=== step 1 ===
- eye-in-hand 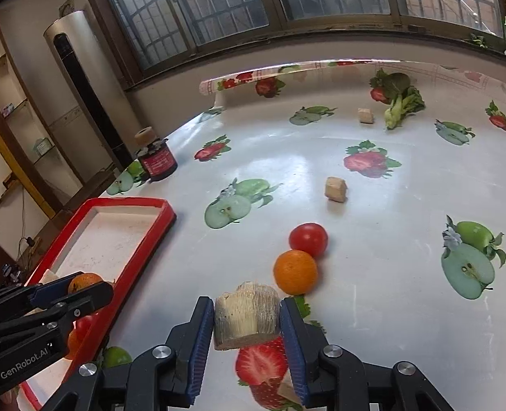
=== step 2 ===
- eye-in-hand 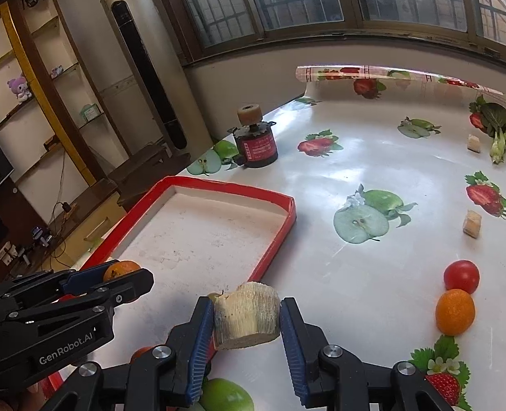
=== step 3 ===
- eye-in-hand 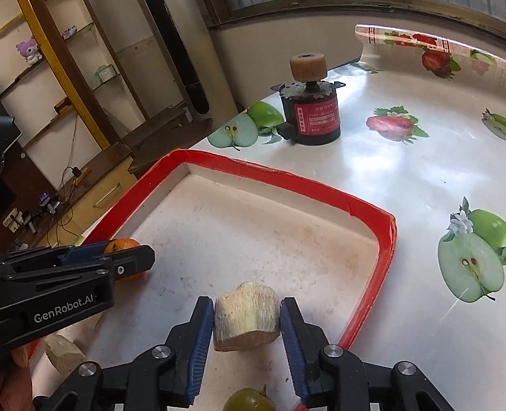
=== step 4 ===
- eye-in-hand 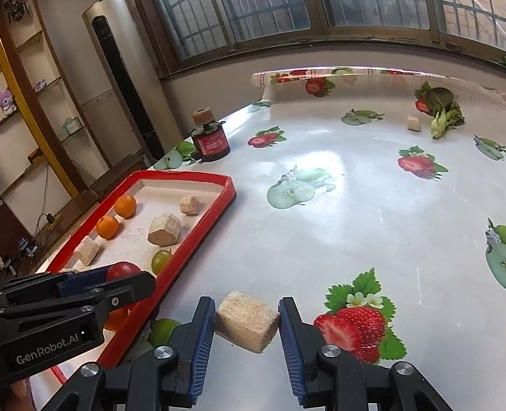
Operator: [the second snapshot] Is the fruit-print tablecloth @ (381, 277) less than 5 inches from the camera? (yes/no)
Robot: No.
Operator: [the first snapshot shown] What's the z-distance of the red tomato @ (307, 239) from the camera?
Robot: The depth is 8 inches.
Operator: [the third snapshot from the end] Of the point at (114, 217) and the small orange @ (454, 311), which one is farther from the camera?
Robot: Looks like the point at (114, 217).
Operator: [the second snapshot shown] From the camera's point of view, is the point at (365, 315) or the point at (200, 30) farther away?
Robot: The more distant is the point at (200, 30).
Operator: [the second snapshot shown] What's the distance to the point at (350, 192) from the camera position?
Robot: The camera is 11 inches from the point at (350, 192).
